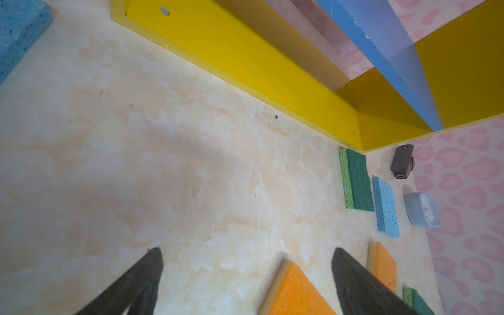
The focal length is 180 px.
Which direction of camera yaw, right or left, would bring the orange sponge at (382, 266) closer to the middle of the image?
Right.

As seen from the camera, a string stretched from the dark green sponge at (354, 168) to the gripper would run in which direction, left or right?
Left.

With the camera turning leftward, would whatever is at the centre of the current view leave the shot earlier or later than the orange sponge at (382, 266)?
Later.

